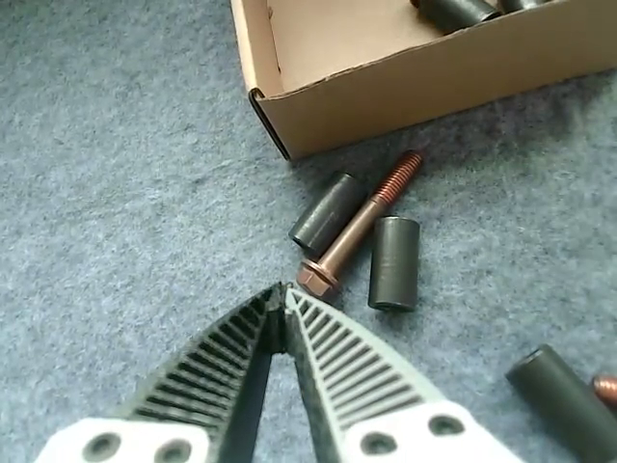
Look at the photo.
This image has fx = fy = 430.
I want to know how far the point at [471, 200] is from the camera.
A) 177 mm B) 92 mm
A

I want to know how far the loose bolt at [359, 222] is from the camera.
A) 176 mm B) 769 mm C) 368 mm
A

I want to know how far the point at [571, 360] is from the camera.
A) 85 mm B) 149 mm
B

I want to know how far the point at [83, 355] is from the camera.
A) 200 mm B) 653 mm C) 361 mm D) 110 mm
A

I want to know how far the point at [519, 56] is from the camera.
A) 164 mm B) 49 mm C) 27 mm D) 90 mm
A

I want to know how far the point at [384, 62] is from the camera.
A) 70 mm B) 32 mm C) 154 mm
C

